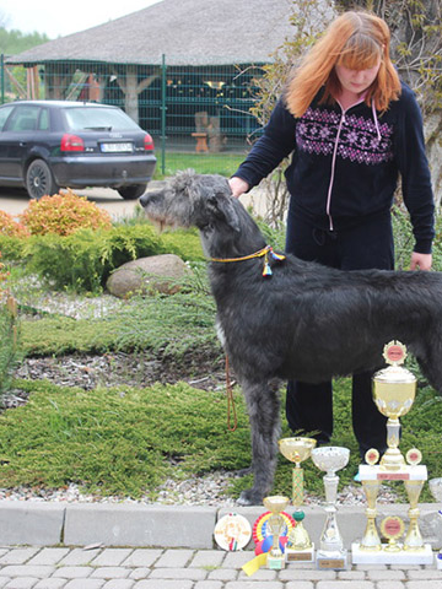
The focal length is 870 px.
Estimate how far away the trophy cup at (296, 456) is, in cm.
406.2
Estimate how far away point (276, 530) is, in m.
3.828
